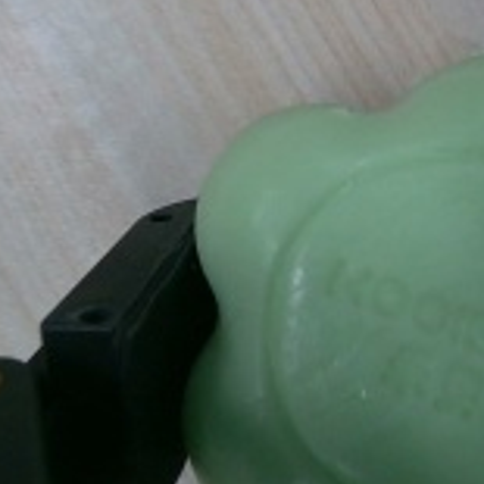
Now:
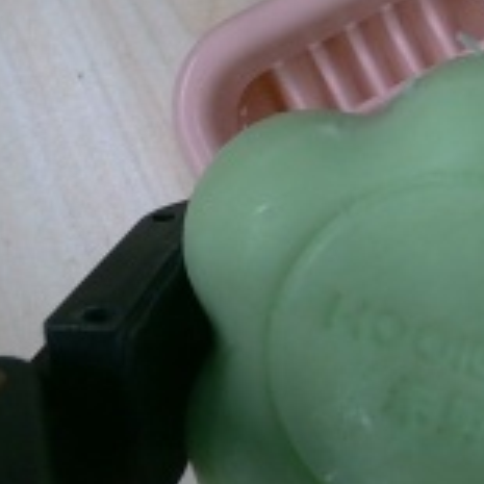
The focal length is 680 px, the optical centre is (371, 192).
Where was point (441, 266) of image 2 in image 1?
moved
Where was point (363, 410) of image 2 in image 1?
moved
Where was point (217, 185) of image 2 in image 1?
moved
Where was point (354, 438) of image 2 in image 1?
moved
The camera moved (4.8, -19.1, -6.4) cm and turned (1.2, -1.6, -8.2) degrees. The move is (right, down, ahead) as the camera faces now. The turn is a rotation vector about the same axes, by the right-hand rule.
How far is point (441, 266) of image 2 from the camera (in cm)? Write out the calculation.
Match in image 1: it moved, so can't triangulate
Estimated depth: about 6.6 cm
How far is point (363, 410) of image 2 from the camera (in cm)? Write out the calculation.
Match in image 1: it moved, so can't triangulate
Estimated depth: about 6.8 cm
